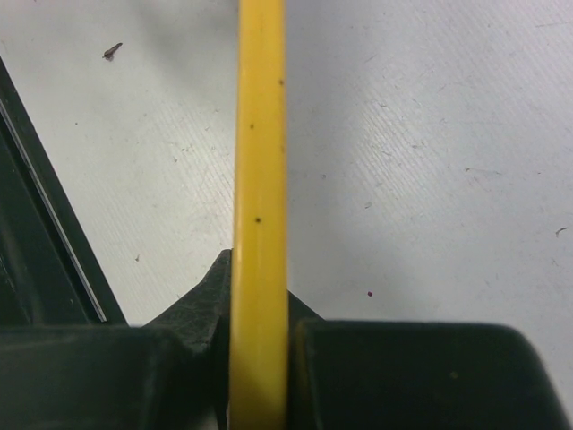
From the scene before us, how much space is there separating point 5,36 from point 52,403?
18.37 inches

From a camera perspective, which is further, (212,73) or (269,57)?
(212,73)

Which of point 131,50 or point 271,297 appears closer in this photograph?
point 271,297

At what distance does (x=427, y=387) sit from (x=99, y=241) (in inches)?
13.70

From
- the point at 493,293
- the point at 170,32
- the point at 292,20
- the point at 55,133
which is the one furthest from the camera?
the point at 55,133

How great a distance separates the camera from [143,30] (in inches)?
12.83

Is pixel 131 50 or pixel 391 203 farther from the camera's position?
pixel 131 50

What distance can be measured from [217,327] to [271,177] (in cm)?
3.3

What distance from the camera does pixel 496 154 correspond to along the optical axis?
10.51 inches

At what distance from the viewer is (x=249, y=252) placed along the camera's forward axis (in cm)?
7.6

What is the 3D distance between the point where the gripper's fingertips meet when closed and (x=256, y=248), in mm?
73

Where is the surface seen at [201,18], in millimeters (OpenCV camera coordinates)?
(-70, -162, 314)

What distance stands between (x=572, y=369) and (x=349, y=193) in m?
0.174

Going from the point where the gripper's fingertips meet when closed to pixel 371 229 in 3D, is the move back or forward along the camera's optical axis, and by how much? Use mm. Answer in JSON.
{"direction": "forward", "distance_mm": 134}

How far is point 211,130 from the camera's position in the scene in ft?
1.018

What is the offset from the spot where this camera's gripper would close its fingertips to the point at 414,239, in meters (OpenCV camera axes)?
(0.105, -0.001, 0.128)

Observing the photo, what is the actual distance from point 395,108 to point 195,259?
189 mm

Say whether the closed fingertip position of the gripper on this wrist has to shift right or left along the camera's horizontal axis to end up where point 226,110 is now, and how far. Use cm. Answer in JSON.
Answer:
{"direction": "left", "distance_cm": 3.0}

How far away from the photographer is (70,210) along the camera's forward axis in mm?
341

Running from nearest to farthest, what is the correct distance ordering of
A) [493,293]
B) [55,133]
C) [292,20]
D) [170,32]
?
[493,293], [292,20], [170,32], [55,133]

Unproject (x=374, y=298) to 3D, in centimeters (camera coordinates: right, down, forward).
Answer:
(6.1, 5.9, 28.1)

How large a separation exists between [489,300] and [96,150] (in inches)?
13.03

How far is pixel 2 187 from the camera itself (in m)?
0.355

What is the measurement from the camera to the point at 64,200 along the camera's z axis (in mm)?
343

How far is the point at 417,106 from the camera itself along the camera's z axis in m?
0.278

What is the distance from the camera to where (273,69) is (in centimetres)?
8.9

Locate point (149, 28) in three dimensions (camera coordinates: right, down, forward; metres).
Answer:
(-0.118, -0.162, 0.324)
